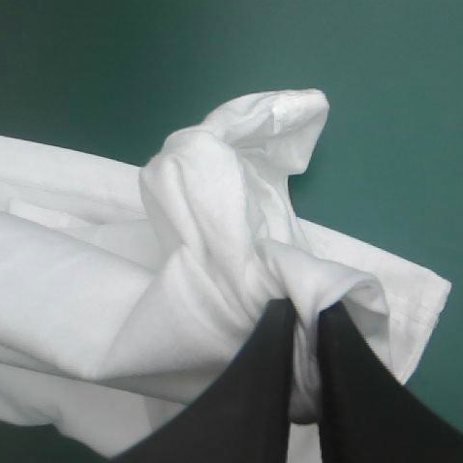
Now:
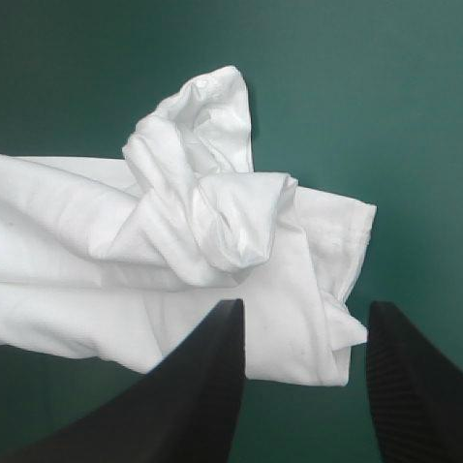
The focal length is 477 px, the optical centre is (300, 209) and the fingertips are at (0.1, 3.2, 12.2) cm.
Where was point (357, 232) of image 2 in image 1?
[428, 312]
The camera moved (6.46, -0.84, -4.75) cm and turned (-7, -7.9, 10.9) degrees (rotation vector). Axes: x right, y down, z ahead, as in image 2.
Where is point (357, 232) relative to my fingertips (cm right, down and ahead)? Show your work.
Same point in image 1: (428, 312)
Lens distortion: small
Corrected for the turn = (428, 312) rotated by (7, 7.9, -10.9) degrees = (511, 223)
Shift in x = 511 − 357 = 154 px
Pixels from centre = 511 − 300 = 211 px
Depth = (focal length × move right − pixels from centre × move ahead) / shift = (477 × 6.46 − 211 × (-4.75)) / 154 = (3081.42 − (-1002.25)) / 154 = 4083.67 / 154 = 26.5 cm
Right of the camera = (x − centre x) × depth / focal length = (357 − 300) × 26.5 / 477 = 3.2 cm
Down from the camera = (y − centre y) × depth / focal length = (232 − 209) × 26.5 / 477 = 1.3 cm
From the fingertips = (right, down, depth) − fingertips = (3.2, 1.3, 26.5) − (0.1, 3.2, 12.2) = (3.1, -1.9, 14.3) cm
Between the fingers? no
